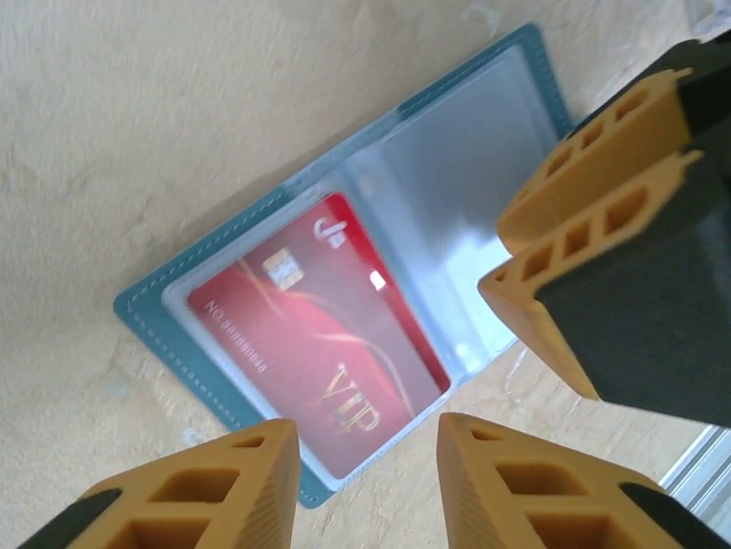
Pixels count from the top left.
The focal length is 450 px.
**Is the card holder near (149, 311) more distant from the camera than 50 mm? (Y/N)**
Y.

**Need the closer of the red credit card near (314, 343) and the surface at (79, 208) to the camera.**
surface at (79, 208)

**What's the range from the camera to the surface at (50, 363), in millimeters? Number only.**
122

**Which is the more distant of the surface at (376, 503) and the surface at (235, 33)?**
surface at (376, 503)

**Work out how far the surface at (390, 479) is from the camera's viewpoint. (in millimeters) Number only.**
177

